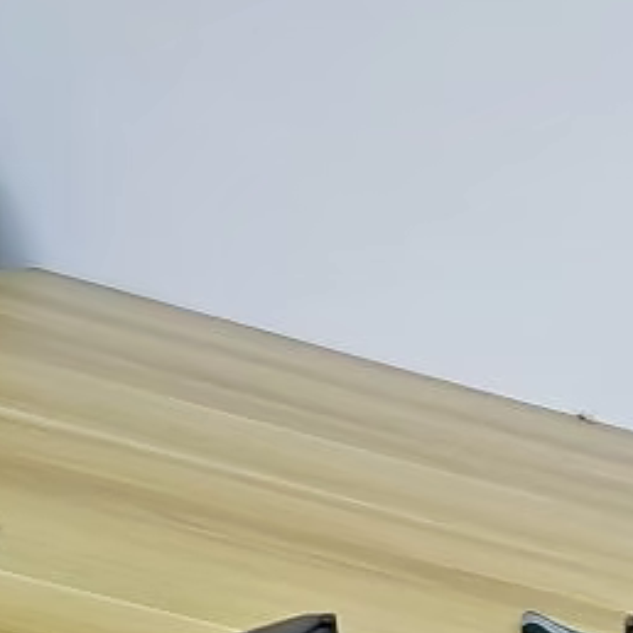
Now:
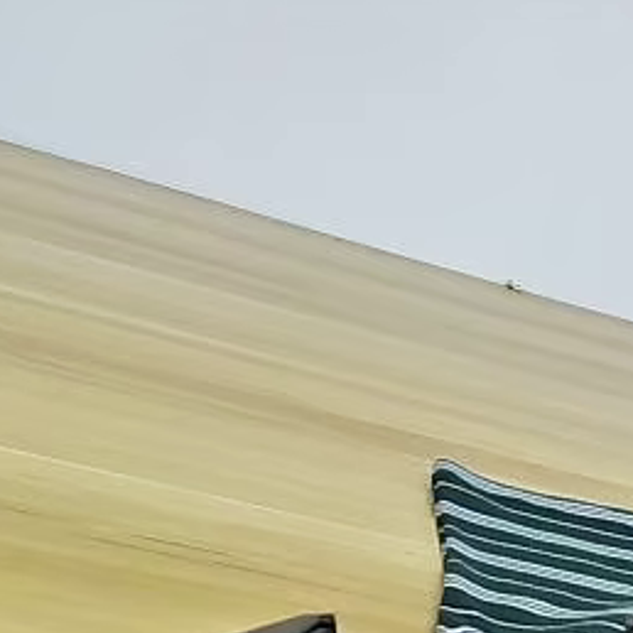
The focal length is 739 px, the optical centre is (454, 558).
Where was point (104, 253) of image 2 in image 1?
[227, 406]
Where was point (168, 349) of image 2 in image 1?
[285, 502]
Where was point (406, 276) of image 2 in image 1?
[488, 412]
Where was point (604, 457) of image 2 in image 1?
out of view
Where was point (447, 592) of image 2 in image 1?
out of view
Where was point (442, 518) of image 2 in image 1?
out of view
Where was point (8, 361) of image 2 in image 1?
[155, 521]
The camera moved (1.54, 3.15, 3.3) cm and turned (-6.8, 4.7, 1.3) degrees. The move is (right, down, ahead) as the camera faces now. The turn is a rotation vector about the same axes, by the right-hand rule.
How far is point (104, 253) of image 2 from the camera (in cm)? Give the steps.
Same point in image 1: (227, 406)
Lens distortion: small
Corrected for the turn = (227, 406) rotated by (6.8, -4.7, -1.3) degrees = (145, 312)
Shift in y = 312 - 253 = 59 px
Pixels from centre = 312 - 558 = -246 px
Depth = (focal length · move down - pixels from centre · move ahead) / shift = (739 · 3.15 - (-246) · 3.3) / 59 = (2327.85 - (-811.8)) / 59 = 3139.65 / 59 = 53.2 cm
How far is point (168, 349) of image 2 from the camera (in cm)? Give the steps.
Same point in image 1: (285, 502)
Lens distortion: small
Corrected for the turn = (285, 502) rotated by (6.8, -4.7, -1.3) degrees = (214, 415)
Shift in y = 415 - 349 = 66 px
Pixels from centre = 415 - 558 = -143 px
Depth = (focal length · move down - pixels from centre · move ahead) / shift = (739 · 3.15 - (-143) · 3.3) / 66 = (2327.85 - (-471.9)) / 66 = 2799.75 / 66 = 42.4 cm
